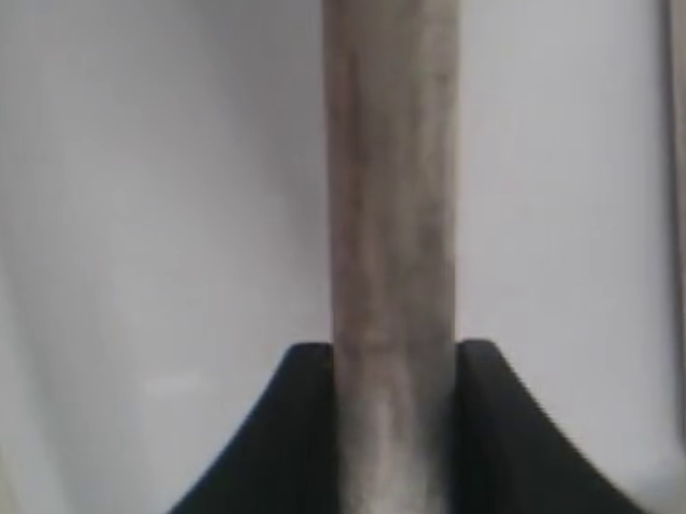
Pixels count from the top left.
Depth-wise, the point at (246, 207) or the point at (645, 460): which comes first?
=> The point at (246, 207).
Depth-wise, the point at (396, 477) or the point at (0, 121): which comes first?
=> The point at (396, 477).
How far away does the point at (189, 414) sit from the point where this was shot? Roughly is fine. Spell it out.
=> Fifteen centimetres.
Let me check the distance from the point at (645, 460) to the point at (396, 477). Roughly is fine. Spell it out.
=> Nine centimetres.
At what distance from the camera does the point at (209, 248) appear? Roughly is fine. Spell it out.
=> Fourteen centimetres.
